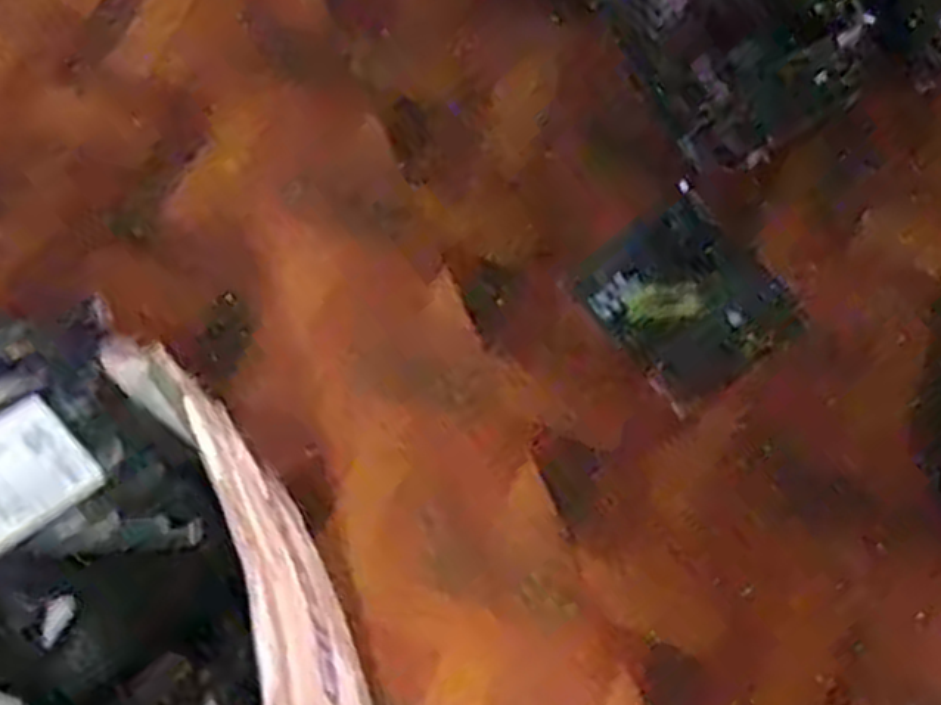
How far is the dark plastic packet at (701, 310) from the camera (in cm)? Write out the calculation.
Edges: (612, 240), (742, 374)
True size ≈ 25.0 cm
Apparent size = √((742 − 612)² + (374 − 240)²) = 187 px
Focal length ≈ 1150 px
Distance = focal length × true size / apparent size = 1150 × 25.0 / 187 = 153.7 cm
